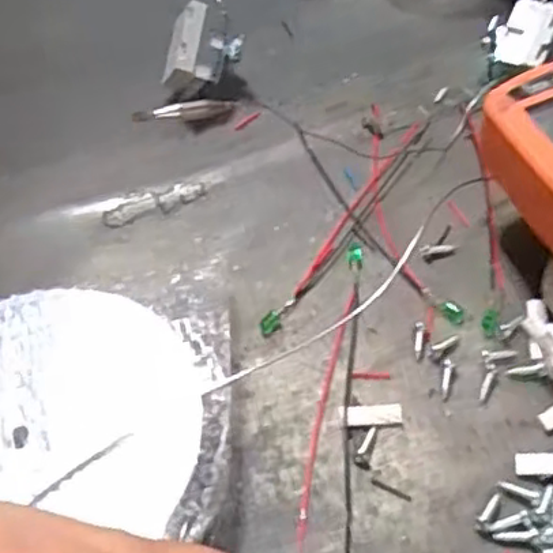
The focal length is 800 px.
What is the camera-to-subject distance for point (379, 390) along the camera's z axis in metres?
0.296

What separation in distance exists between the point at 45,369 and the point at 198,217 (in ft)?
0.307

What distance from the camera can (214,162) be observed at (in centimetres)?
36.3

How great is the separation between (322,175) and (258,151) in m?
0.033

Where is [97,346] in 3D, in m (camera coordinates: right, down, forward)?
(-0.063, 0.024, 0.295)

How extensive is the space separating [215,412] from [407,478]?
0.225 ft

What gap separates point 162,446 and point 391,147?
0.172 meters

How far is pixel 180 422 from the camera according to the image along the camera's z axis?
26.6cm

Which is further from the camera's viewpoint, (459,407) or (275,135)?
(275,135)

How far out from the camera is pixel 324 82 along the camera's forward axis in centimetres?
39.1

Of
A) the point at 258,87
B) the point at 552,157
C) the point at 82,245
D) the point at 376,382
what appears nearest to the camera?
the point at 552,157

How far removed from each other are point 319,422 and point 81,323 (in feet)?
0.307

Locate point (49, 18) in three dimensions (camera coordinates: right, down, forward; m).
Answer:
(-0.121, -0.138, 0.425)

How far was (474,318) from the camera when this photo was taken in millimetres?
306

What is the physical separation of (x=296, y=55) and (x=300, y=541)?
0.241m

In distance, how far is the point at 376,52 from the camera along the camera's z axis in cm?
39.7

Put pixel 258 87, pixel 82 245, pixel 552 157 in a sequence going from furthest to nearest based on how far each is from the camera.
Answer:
pixel 258 87
pixel 82 245
pixel 552 157

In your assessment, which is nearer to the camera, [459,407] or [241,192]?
[459,407]

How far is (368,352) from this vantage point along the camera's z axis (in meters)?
0.304

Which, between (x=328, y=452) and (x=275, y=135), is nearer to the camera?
(x=328, y=452)

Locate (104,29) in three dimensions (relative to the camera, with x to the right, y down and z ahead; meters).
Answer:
(-0.091, -0.131, 0.422)

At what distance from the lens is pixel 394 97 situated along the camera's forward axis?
0.375 metres

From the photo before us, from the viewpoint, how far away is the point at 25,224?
34.8 centimetres
